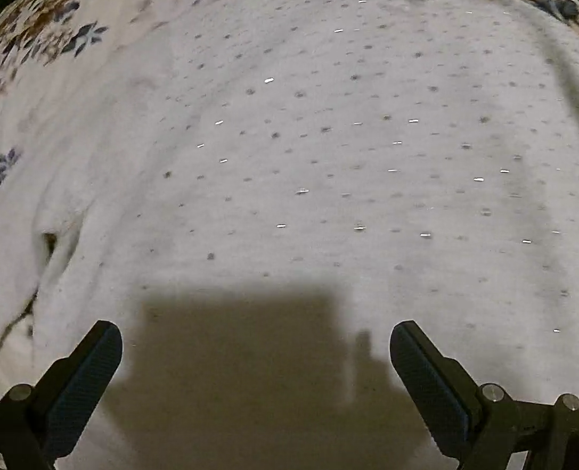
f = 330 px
Work out how far the surface at (179, 348) is from the camera's viewpoint. (Unit: metres) Reply in plain English.
Answer:
It's about 0.16 meters away.
Along the viewing direction, how far away is the surface at (341, 436), in metres? Reply in plain English.
Answer:
Its depth is about 0.13 meters.
How far off is the surface at (126, 293) from whoever took this picture, in metres? Reply in plain English.
Answer:
I'd say 0.17 meters.
In this photo, does the surface at (278, 336) lie less than 0.2 meters from the point the shot was taken from?
Answer:
yes
Along the viewing direction, how far away is the surface at (442, 212), in metres? Reply in plain English.
Answer:
Close to 0.15 meters.
From this vantage point, how far off is the surface at (356, 119), in metres? Reply in plain English.
Answer:
Maybe 0.17 meters.
